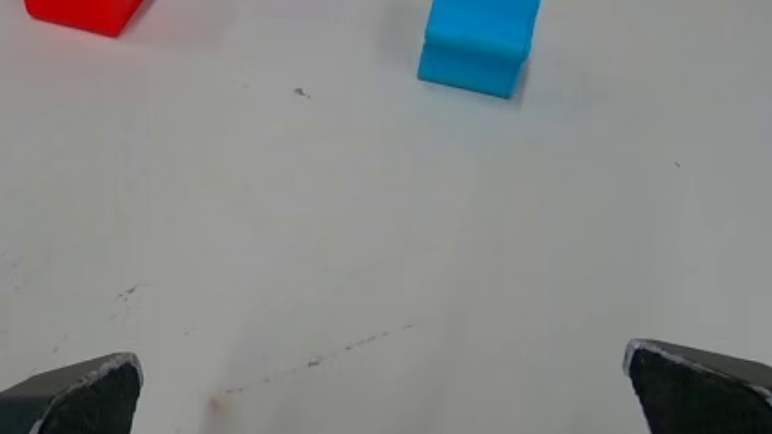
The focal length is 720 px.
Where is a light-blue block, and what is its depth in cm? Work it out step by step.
Location: (486, 10)
Endpoints: (430, 18), (531, 39)
Size in the image = √((531 − 430)² + (39 − 18)²) = 103 px
Real size ≈ 2.8 cm
Distance = focal length × real size ÷ size in the image = 720 × 2.8 ÷ 103 = 19.6 cm
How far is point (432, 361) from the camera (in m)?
0.155
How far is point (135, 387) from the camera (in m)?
0.104
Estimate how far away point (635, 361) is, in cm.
10.4
